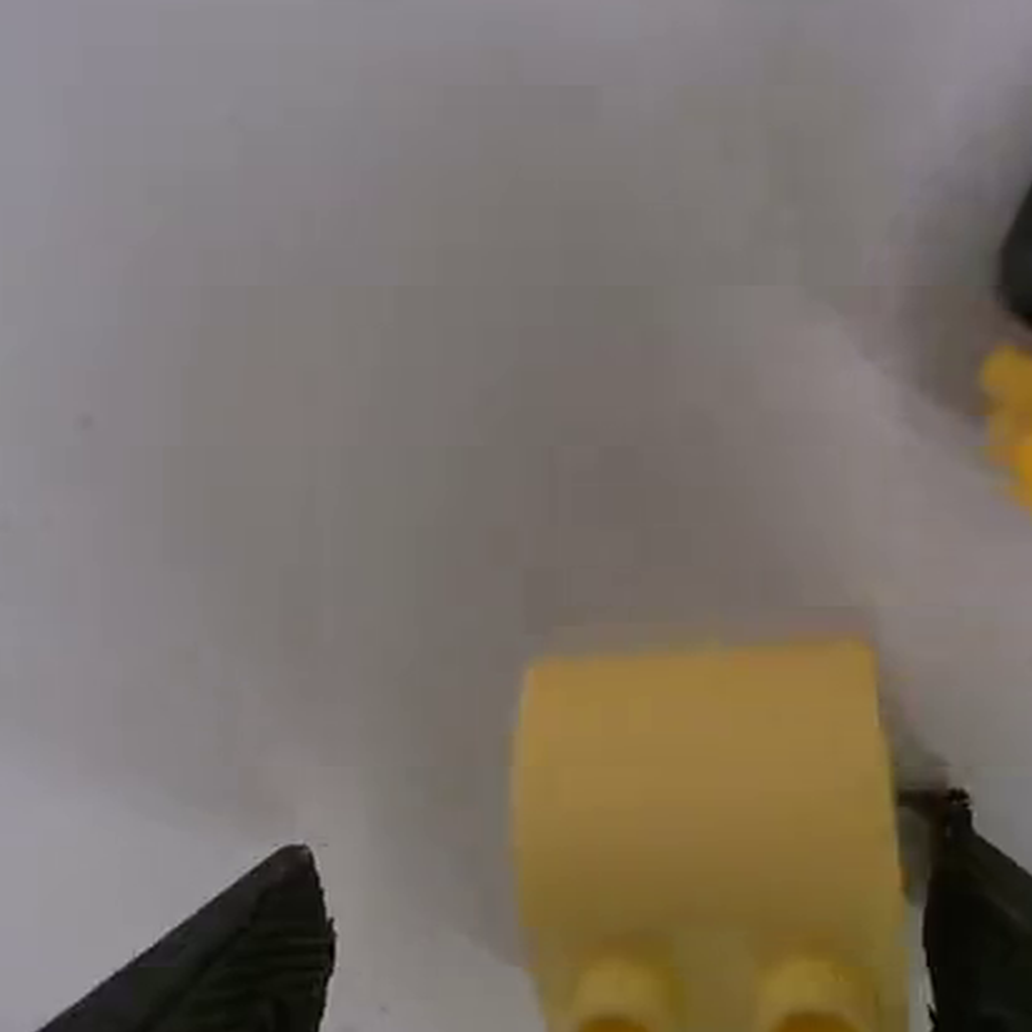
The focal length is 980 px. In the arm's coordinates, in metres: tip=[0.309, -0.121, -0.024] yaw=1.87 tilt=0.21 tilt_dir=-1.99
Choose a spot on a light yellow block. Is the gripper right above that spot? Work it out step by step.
Light yellow block: pixel (705, 790)
Going straight down, the gripper lands at: (625, 890)
Error right in the image ≈ 0.009 m
Error up in the image ≈ 0.021 m
Image right, in the arm's axes = (cos(yaw), sin(yaw)) = (cos(1.87), sin(1.87)) = (-0.295, 0.956)
Image up, in the arm's axes = (-sin(yaw), cos(yaw)) = (-0.956, -0.295)
Move = error right · image right + error up · image up = 0.009 · (-0.295, 0.956) + 0.021 · (-0.956, -0.295) = (-0.023, 0.002) m
Target = tip + move = (0.309, -0.121) + (-0.023, 0.002) = (0.286, -0.119) m
Length of the move = √((-0.023)² + 0.002²) = 0.023 m
Lined up (within 0.02 m)? 0.023 ≥ 0.02, so no
